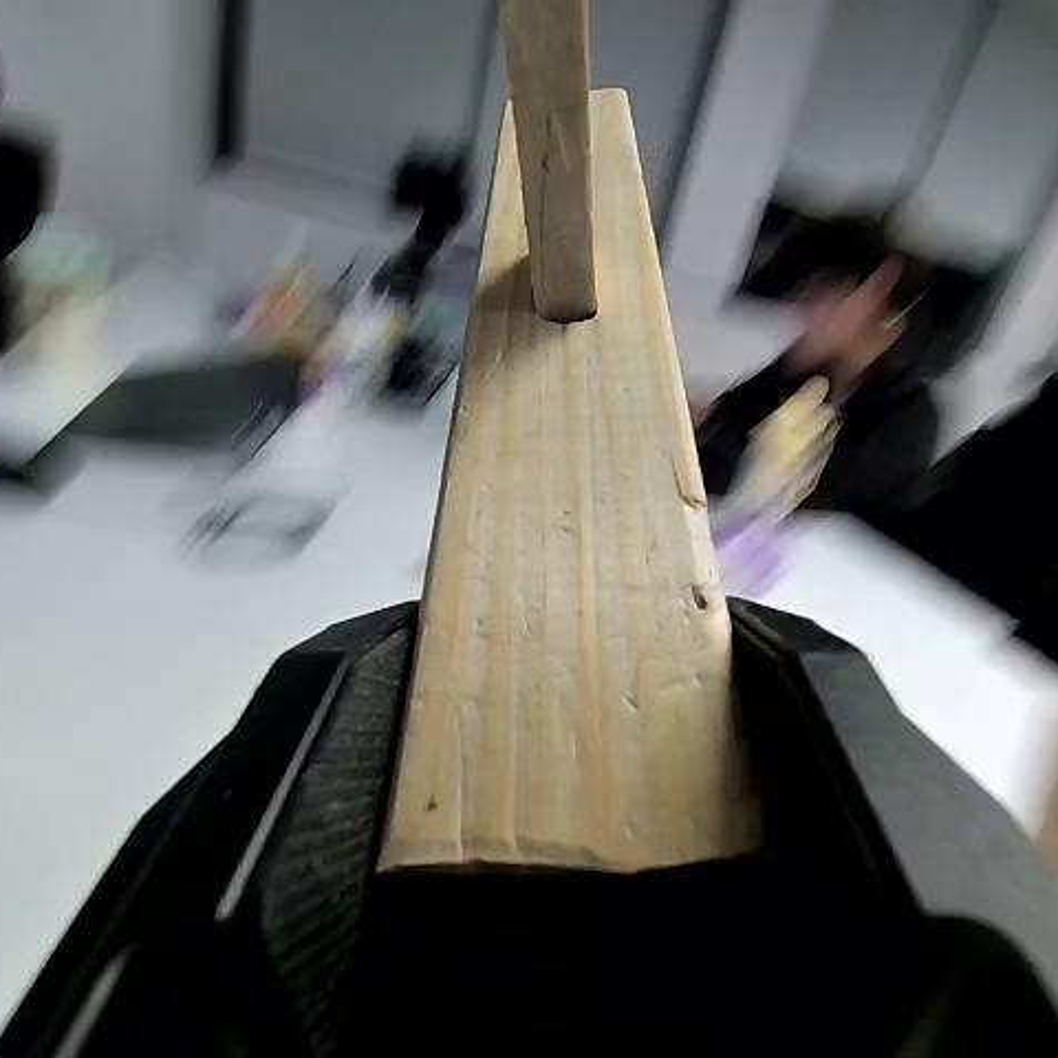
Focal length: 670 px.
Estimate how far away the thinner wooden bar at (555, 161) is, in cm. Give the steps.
Physical size ≈ 1.1 cm
Endpoints: (520, 162), (592, 160)
Size in the image = √((592 - 520)² + (162 - 160)²) = 72 px
Distance = focal length · physical size / size in the image = 670 · 1.1 / 72 = 10.2 cm
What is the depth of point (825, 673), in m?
0.067
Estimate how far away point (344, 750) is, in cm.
6.6
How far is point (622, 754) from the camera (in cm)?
7.3
